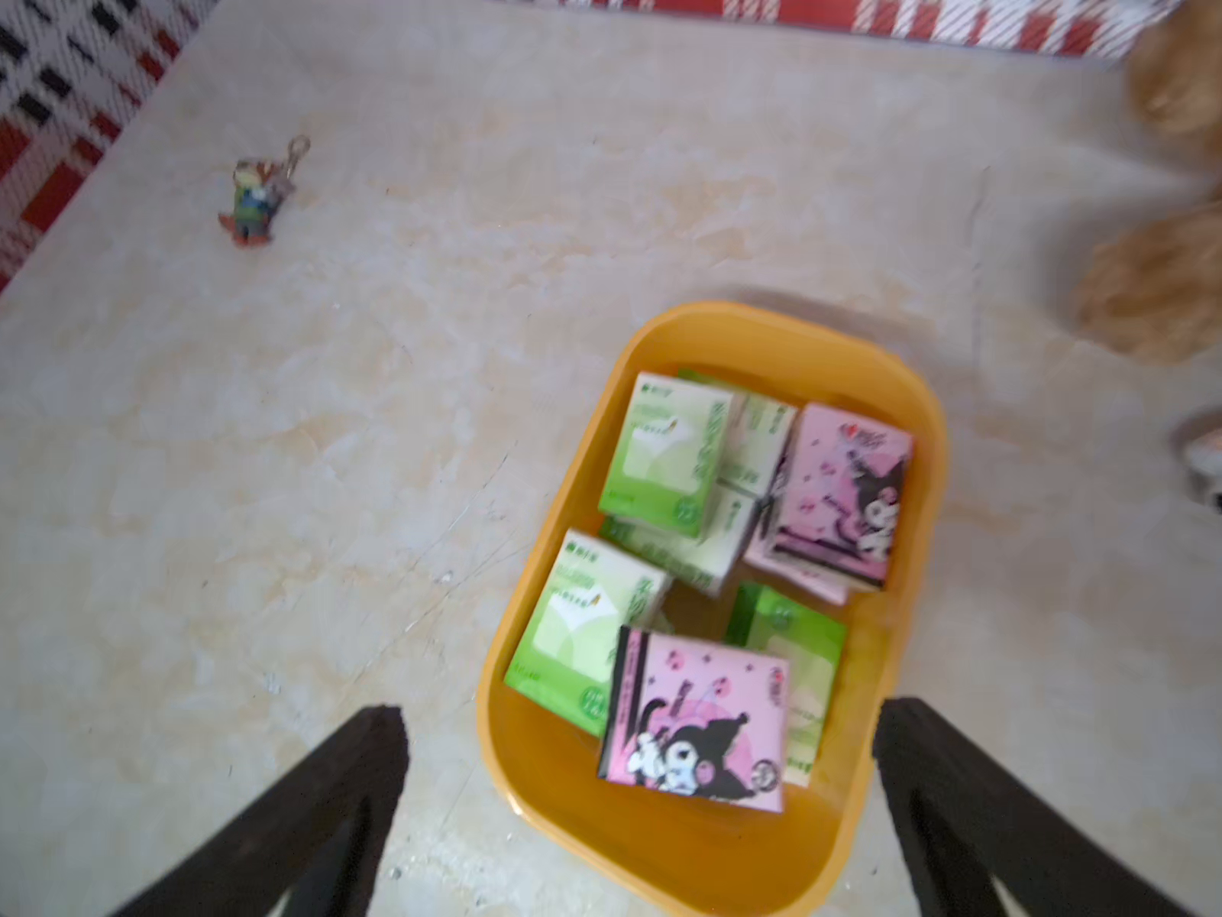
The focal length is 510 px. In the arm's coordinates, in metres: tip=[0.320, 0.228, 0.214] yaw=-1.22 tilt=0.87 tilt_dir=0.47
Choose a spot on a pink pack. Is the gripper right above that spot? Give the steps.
Pink pack: pixel (698, 701)
Going straight down, the gripper lands at: (679, 712)
Error right in the picture ≈ 0.009 m
Error up in the picture ≈ 0.003 m
Picture right, in the arm's axes = (cos(yaw), sin(yaw)) = (cos(-1.22), sin(-1.22)) = (0.344, -0.939)
Picture up, in the arm's axes = (-sin(yaw), cos(yaw)) = (0.939, 0.344)
Move = error right × picture right + error up × picture up = 0.009 × (0.344, -0.939) + 0.003 × (0.939, 0.344) = (0.006, -0.007) m
Target = tip + move = (0.320, 0.228) + (0.006, -0.007) = (0.326, 0.221) m
Distance to move = √(0.006² + (-0.007)²) = 0.009 m
Lined up (within 0.02 m)? 0.009 < 0.02, so yes
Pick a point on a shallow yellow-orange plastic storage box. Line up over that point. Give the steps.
Shallow yellow-orange plastic storage box: pixel (764, 854)
Going straight down, the gripper lands at: (679, 712)
Error right in the picture ≈ 0.035 m
Error up in the picture ≈ -0.056 m
Picture right, in the arm's axes = (cos(yaw), sin(yaw)) = (cos(-1.22), sin(-1.22)) = (0.344, -0.939)
Picture up, in the arm's axes = (-sin(yaw), cos(yaw)) = (0.939, 0.344)
Move = error right × picture right + error up × picture up = 0.035 × (0.344, -0.939) + (-0.056) × (0.939, 0.344) = (-0.041, -0.052) m
Target = tip + move = (0.320, 0.228) + (-0.041, -0.052) = (0.279, 0.176) m
Distance to move = √((-0.041)² + (-0.052)²) = 0.066 m
Lined up to begin with (within 0.02 m)? 0.066 ≥ 0.02, so no
